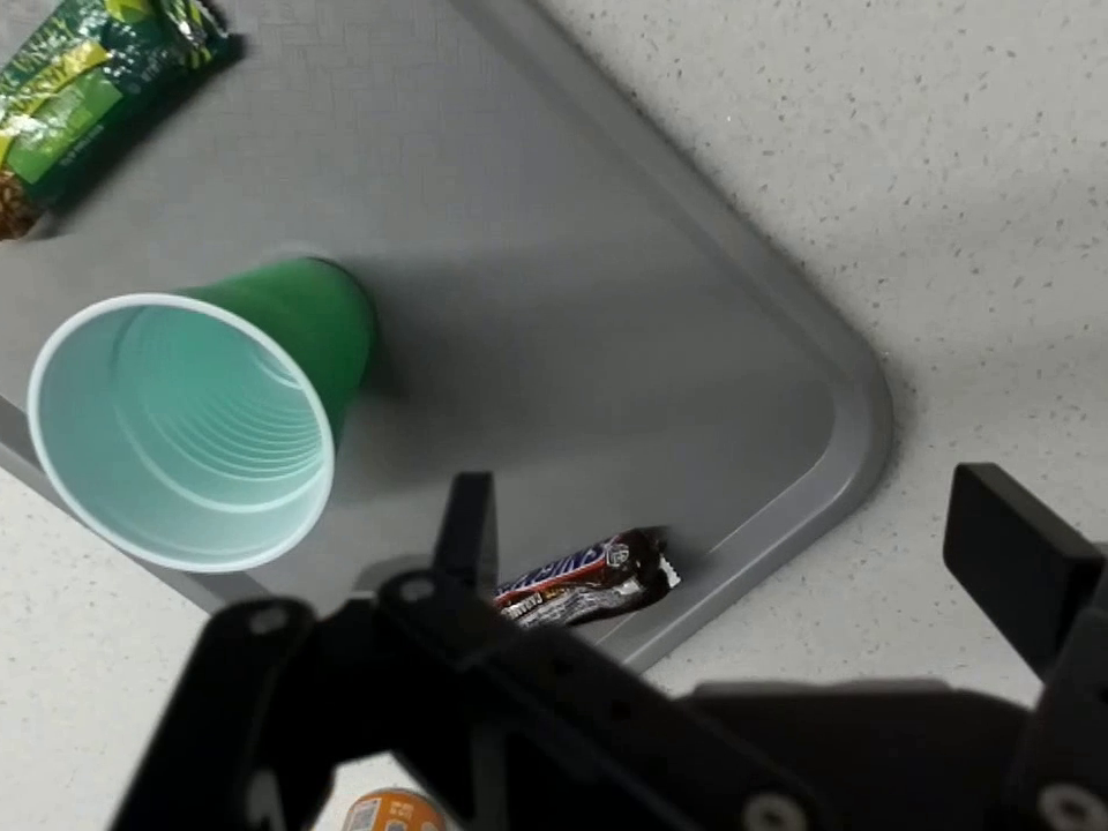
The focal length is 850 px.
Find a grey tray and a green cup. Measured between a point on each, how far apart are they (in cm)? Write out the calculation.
Grey tray: at (620, 361), depth ≈ 35.7 cm
Green cup: at (194, 382), depth ≈ 30.3 cm
Offset across the image ≈ 15.6 cm
Depth offset = 35.7 − 30.3 = 5.4 cm
Distance = √(offset across the image² + depth offset²) = √(15.6² + 5.4²) = 16.5 cm
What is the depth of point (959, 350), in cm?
35.1
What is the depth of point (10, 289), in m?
0.367
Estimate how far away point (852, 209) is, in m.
0.332
